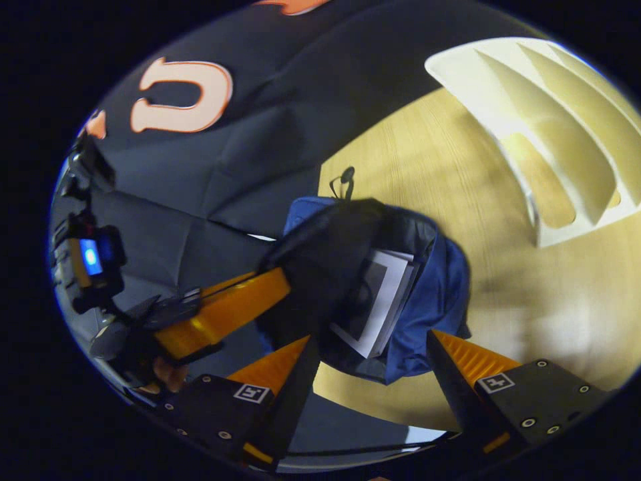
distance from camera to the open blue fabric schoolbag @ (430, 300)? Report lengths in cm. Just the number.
22

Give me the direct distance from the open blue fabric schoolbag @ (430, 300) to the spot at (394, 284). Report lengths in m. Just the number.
0.05

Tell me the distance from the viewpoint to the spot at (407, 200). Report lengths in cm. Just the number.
36

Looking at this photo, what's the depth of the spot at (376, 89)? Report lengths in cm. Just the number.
38

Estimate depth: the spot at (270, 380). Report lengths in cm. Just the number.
9

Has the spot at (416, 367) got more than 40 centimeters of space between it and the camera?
no

